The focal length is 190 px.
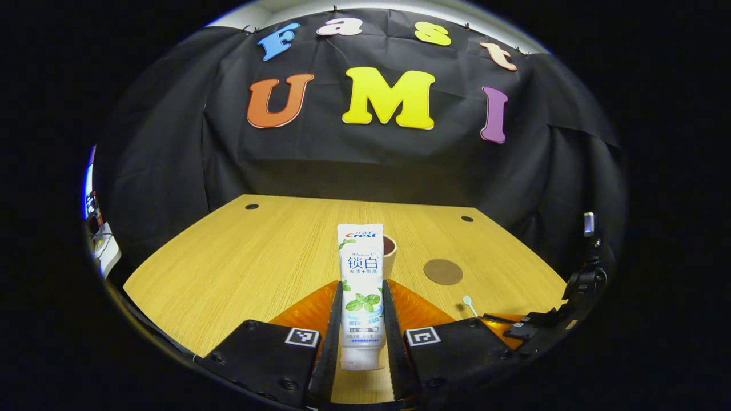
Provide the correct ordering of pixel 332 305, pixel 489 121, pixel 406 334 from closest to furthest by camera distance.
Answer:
pixel 406 334, pixel 332 305, pixel 489 121

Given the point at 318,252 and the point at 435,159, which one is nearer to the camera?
the point at 318,252

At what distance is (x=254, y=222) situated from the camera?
462 mm

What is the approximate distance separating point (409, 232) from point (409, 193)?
0.275m

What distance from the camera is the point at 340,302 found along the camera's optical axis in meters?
0.110

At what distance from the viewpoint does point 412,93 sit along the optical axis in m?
0.559

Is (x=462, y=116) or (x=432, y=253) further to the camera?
(x=462, y=116)

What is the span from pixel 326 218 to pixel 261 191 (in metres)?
0.394

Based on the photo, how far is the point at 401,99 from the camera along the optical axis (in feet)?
1.877

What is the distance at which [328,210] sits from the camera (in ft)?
1.972

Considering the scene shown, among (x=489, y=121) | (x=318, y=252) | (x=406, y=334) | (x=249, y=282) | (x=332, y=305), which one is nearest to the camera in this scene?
(x=406, y=334)

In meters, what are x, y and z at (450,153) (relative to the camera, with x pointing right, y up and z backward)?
(0.346, 0.255, -0.644)

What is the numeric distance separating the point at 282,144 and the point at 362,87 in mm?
403

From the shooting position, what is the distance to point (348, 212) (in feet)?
1.944

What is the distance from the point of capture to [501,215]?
72.2 cm

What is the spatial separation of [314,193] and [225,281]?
0.528 m

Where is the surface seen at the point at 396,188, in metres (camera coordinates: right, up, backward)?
(0.127, 0.095, -0.709)

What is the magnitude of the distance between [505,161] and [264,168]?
106.0 centimetres

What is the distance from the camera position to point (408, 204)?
0.706 metres

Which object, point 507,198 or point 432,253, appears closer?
point 432,253

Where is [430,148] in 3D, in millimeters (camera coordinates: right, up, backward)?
(261, 268, -643)

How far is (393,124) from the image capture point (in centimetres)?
61.5

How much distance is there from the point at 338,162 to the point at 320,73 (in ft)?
1.478
